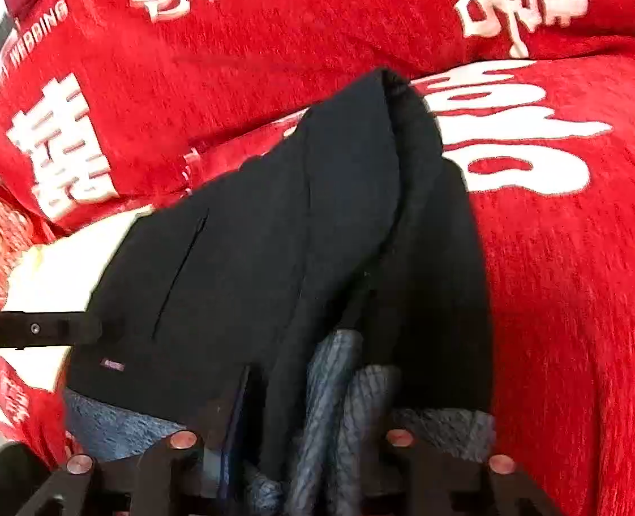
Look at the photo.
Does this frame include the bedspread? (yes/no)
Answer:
Yes
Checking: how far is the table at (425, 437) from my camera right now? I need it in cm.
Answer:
No table in view
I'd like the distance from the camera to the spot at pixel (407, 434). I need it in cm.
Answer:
7.9
